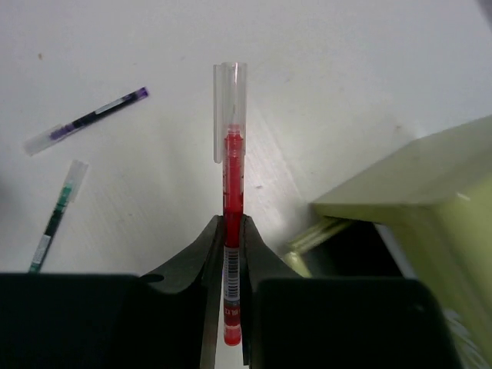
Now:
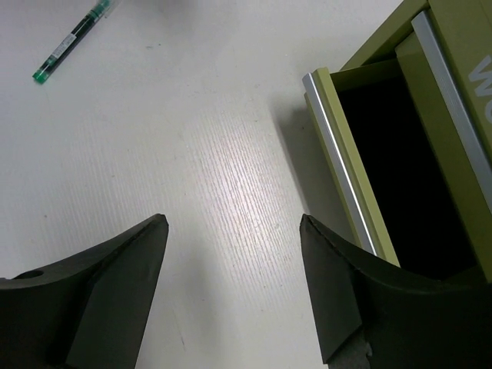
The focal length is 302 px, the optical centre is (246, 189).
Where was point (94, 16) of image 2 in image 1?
[61, 208]
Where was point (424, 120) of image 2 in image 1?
hidden
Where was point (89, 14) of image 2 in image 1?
[56, 208]
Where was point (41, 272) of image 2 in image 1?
on the gripper
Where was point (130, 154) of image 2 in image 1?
hidden
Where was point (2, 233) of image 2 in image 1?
out of view
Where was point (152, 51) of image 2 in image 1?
[124, 224]
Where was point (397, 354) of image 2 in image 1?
on the gripper
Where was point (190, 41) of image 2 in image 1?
[158, 202]
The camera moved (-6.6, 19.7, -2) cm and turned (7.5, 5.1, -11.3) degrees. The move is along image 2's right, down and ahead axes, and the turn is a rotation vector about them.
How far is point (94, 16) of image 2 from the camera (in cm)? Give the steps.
Match in image 1: (61, 208)
Lens distortion: small
With the camera's turn undone = (61, 208) rotated by (-7.5, -5.1, 11.3) degrees = (16, 208)
Shift in y = 208 - 16 = 192 px
Pixels from centre = 208 - 189 = 19 px
Depth = (focal length × move down - pixels from centre × move ahead) / shift = (302 × 19.7 - 19 × (-2)) / 192 = (5949.4 - (-38)) / 192 = 5987.4 / 192 = 31.2 cm
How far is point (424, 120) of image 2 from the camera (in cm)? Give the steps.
Match in image 1: hidden, so can't triangulate
Depth by eye ≈ 26.3 cm
